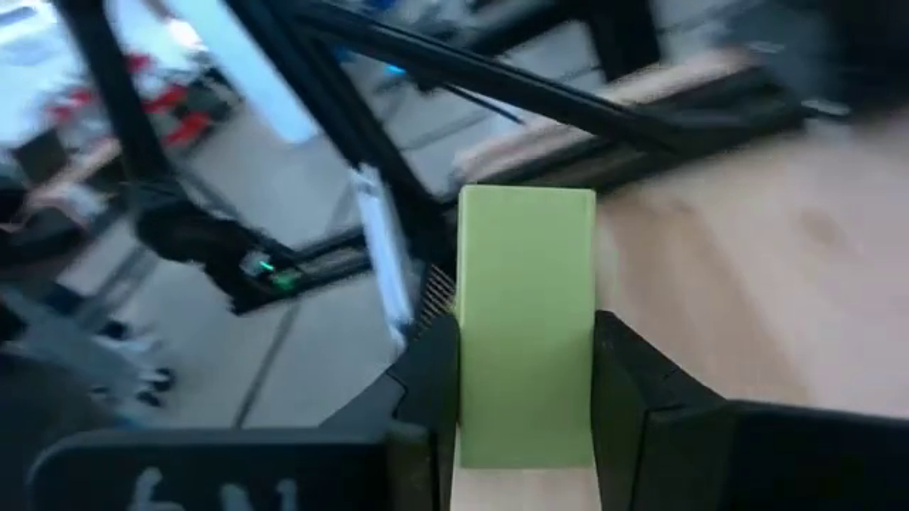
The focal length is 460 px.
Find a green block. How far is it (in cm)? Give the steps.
Pixel: (526, 234)
Opposite edges: (525, 188), (525, 467)
Apparent size = 467 - 188 = 279 px
Physical size: about 5.7 cm
Depth = focal length * physical size / apparent size = 460 * 5.7 / 279 = 9.4 cm
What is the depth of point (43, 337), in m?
1.908
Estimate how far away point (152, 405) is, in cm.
224.3
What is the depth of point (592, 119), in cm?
33.7
